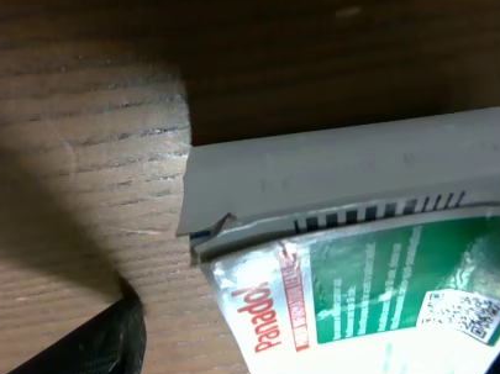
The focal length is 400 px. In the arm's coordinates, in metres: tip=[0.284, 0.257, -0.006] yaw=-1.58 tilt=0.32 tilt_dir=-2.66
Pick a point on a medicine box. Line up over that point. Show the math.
Medicine box: at (396, 263)
Spot straight below the gripper: (291, 322)
Gap right in the image ~ 0.014 m
Gap up in the image ~ 0.039 m
Image right, in the arm's axes = (cos(yaw), sin(yaw)) = (cos(-1.58), sin(-1.58)) = (-0.009, -1.000)
Image up, in the arm's axes = (-sin(yaw), cos(yaw)) = (1.000, -0.009)
Move = gap right * image right + gap up * image up = 0.014 * (-0.009, -1.000) + 0.039 * (1.000, -0.009) = (0.039, -0.014) m
New position = tip + move = (0.284, 0.257) + (0.039, -0.014) = (0.323, 0.243) m
Distance to move = sqrt(0.039**2 + (-0.014)**2) = 0.041 m
Lined up before moving (within 0.02 m)? 0.041 >= 0.02, so no
